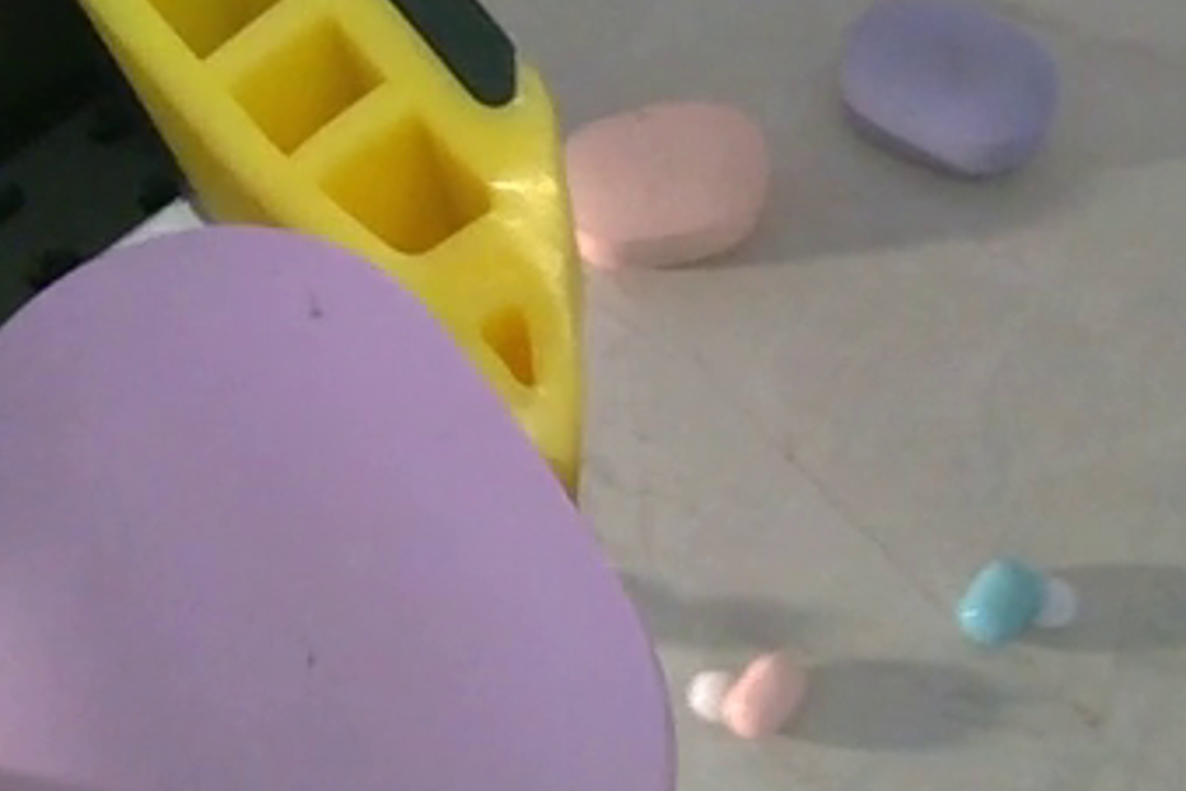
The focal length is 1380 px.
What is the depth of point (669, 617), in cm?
34.3
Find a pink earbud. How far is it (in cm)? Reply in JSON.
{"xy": [750, 694], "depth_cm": 32.2}
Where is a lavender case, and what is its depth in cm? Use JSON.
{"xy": [292, 659], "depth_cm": 8.4}
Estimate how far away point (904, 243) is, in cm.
37.9
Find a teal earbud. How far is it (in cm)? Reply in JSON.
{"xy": [1005, 596], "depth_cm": 32.5}
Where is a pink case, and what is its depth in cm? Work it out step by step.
Location: (662, 180)
Opposite edges: (659, 107), (684, 262)
Apparent span = √((684 − 659)² + (262 − 107)²) = 157 px
Real span ≈ 4.3 cm
Distance = focal length × real span ÷ apparent span = 1380 × 4.3 ÷ 157 = 37.8 cm
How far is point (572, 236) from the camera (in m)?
0.115
